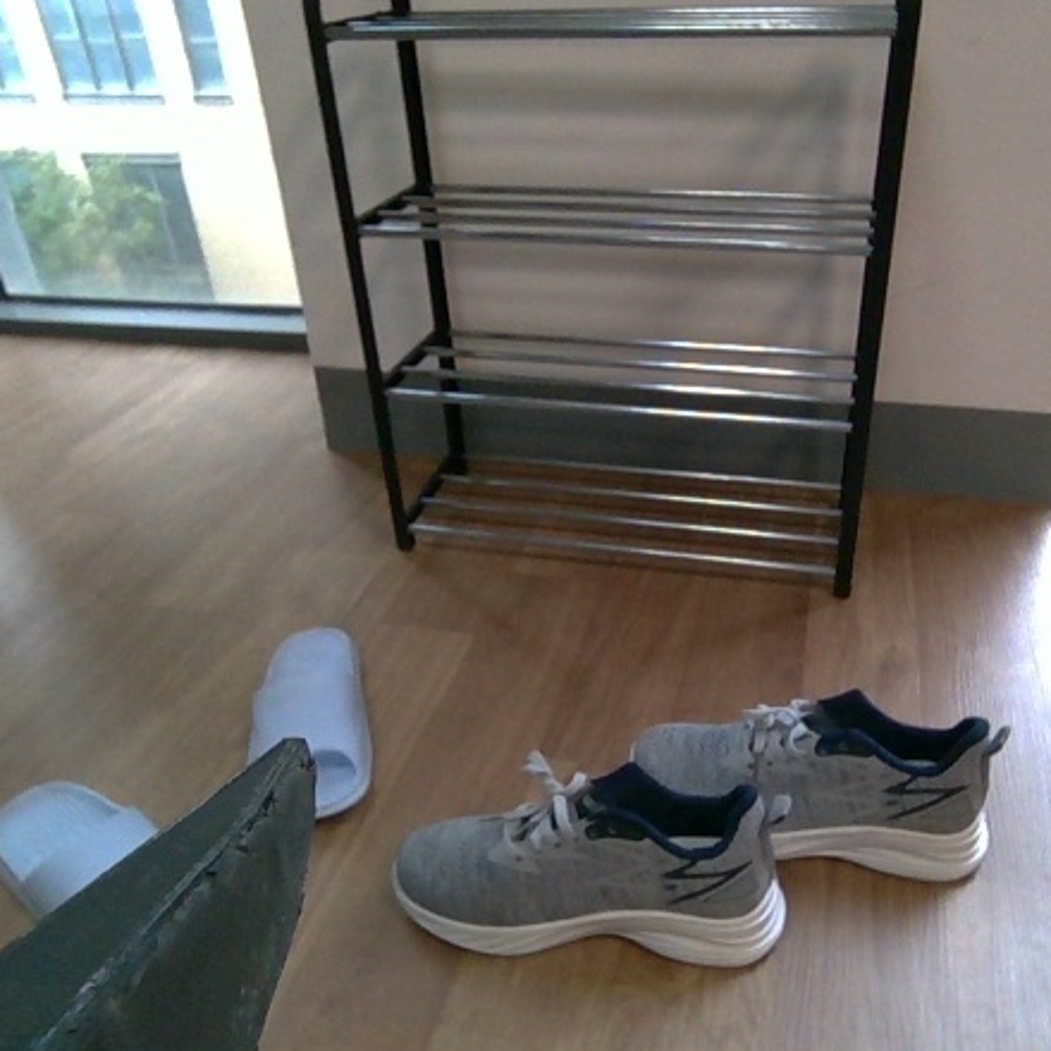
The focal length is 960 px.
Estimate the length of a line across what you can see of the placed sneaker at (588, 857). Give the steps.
Real size ≈ 25.9 cm
Edge pixels: (401, 847), (773, 867)
Apparent size = sqrt((773 - 401)^2 + (867 - 847)^2) = 373 px
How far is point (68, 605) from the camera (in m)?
0.99
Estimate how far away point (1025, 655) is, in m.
0.91
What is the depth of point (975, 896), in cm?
68.6
